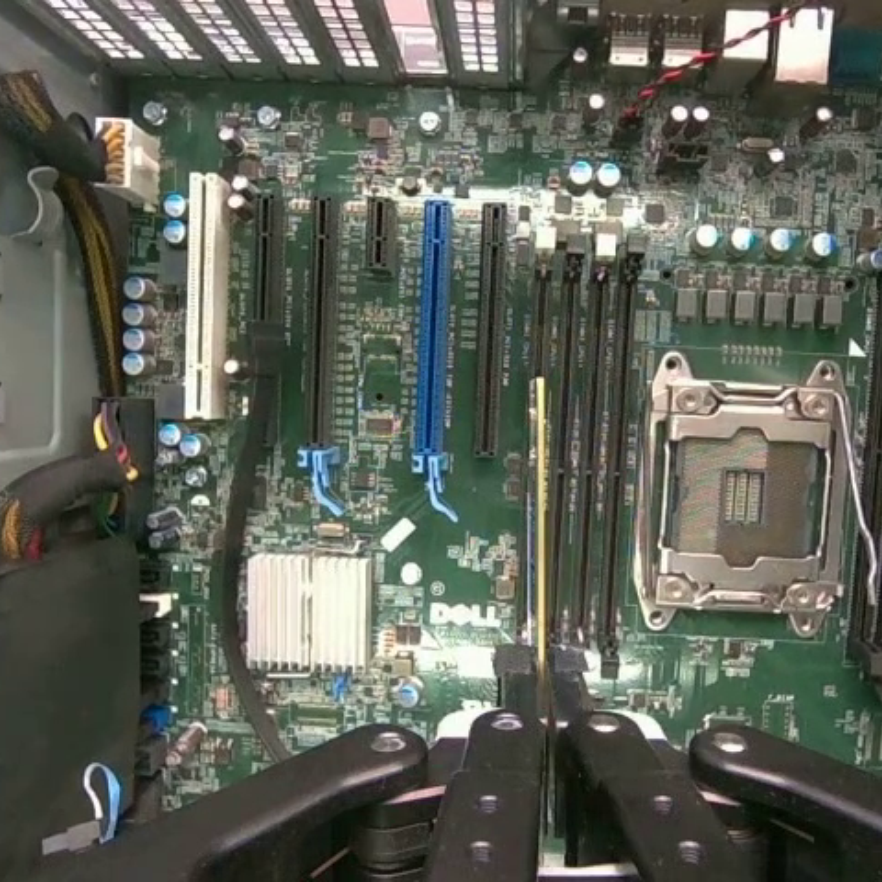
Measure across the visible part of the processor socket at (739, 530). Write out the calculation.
True size ≈ 8.3 cm
Edges: (736, 611), (747, 385)
Size in pixels = sqrt((747 - 736)^2 + (611 - 385)^2) = 226 px
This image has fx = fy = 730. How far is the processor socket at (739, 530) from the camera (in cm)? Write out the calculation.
Depth = focal length * true size / size in pixels = 730 * 8.3 / 226 = 26.8 cm
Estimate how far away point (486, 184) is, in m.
0.262
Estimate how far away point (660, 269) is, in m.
0.263
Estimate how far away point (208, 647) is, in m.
0.276
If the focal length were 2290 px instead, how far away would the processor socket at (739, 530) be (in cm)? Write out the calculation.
Depth = focal length * true size / size in pixels = 2290 * 8.3 / 226 = 84.1 cm
